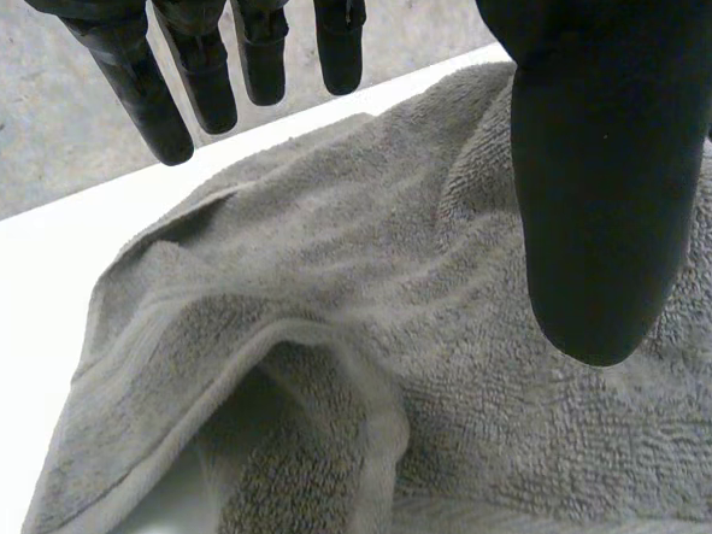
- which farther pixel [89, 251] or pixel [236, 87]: pixel [236, 87]
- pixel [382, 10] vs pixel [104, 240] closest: pixel [104, 240]
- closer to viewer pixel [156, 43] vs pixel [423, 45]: pixel [156, 43]
